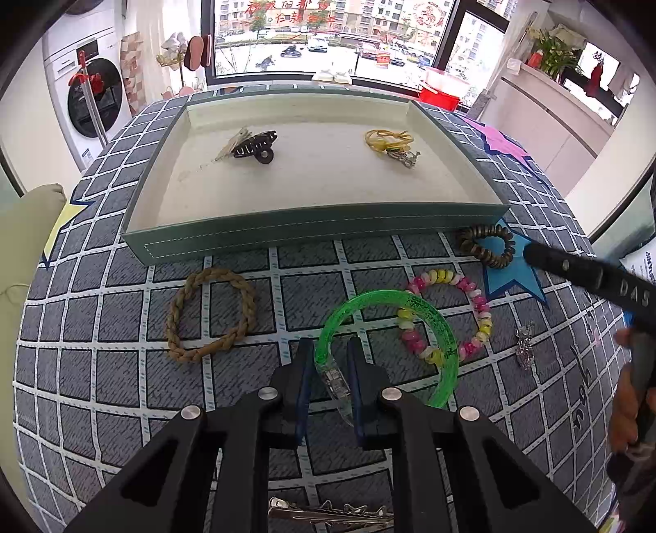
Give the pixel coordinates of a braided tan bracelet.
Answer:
[211, 314]

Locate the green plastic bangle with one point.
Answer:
(435, 320)

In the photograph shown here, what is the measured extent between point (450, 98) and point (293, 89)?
174.6cm

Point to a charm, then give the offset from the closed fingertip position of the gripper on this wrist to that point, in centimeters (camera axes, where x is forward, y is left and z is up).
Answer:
[390, 142], offset (9.0, -6.0, 17.3)

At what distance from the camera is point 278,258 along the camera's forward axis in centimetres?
15.4

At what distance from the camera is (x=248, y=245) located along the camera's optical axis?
149 mm

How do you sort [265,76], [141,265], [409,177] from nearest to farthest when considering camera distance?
[141,265], [409,177], [265,76]

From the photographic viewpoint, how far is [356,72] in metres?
1.438

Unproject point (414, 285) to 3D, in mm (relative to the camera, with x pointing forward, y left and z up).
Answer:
(155, -53, -3)

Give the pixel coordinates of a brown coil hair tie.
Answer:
[488,246]

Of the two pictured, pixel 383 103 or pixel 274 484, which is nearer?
pixel 274 484

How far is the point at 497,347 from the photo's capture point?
143mm

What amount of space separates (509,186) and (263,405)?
1.182 feet

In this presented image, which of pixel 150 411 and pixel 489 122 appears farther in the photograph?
pixel 489 122

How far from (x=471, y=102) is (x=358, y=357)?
7.851 feet

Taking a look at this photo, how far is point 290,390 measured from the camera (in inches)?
3.04

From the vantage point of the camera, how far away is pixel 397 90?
1.523 metres

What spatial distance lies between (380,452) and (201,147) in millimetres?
287

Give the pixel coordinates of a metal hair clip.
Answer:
(328, 513)

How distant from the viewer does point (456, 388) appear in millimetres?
127

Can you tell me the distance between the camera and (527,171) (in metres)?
0.317

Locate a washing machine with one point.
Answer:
(112,96)

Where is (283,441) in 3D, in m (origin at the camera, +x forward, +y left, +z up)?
(0.063, 0.014, -0.047)
